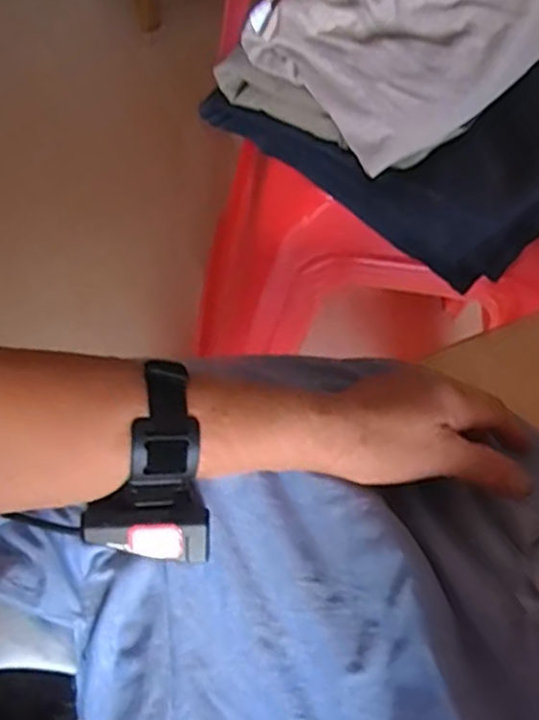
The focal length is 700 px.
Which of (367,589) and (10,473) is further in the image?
(367,589)

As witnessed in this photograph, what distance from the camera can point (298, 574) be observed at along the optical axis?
0.411 m

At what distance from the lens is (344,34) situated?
1.727ft

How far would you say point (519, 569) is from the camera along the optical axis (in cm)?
36.5

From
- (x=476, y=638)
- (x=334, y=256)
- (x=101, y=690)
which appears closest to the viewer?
(x=476, y=638)

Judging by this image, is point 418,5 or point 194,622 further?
point 418,5

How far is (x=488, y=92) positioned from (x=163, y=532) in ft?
1.291

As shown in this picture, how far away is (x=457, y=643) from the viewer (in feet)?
1.135

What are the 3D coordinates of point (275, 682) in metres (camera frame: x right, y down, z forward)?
(0.002, 0.177, 0.391)

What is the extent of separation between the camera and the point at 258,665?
15.53 inches

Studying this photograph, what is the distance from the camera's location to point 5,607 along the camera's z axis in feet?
1.242

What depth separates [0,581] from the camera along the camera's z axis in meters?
0.375

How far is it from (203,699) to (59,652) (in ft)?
0.284

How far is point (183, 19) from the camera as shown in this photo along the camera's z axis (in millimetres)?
1613

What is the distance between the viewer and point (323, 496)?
16.85 inches

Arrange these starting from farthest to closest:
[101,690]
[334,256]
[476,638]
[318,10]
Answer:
1. [334,256]
2. [318,10]
3. [101,690]
4. [476,638]

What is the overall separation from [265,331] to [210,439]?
34.0cm

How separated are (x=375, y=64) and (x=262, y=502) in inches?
12.44

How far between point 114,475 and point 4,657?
124 mm

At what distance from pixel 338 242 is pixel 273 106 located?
0.128 metres

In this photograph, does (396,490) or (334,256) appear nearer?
(396,490)

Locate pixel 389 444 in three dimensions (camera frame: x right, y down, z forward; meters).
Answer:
(0.063, 0.046, 0.389)

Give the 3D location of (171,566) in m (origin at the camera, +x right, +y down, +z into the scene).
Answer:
(-0.058, 0.120, 0.406)
